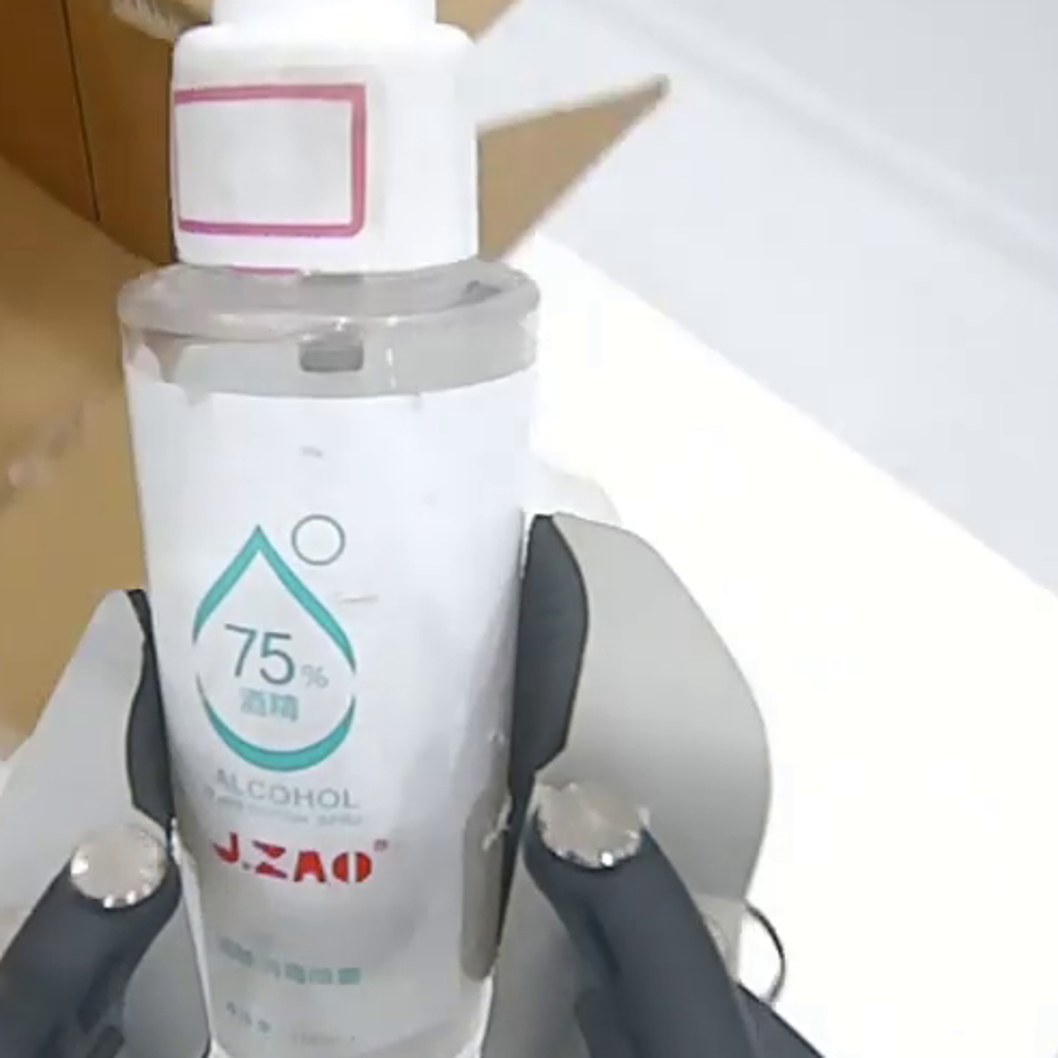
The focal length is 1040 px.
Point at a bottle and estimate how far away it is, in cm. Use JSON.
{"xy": [323, 362], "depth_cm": 8.4}
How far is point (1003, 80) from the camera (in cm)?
143.7
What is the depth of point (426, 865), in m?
0.11
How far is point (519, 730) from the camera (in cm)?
10.9
